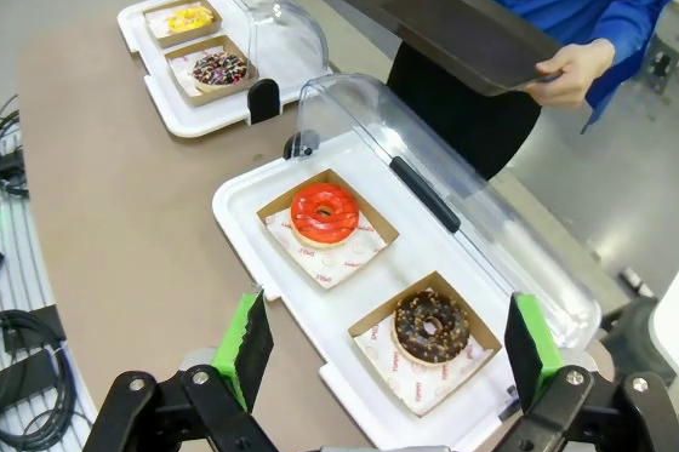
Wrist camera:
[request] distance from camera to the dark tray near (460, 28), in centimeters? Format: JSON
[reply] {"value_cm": 62.1}
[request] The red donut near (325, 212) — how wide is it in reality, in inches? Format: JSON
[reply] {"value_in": 3.4}
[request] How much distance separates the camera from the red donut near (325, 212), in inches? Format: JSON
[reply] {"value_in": 22.4}
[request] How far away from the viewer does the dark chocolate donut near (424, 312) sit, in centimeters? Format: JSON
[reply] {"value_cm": 50.6}
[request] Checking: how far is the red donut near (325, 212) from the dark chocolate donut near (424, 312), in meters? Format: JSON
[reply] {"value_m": 0.180}
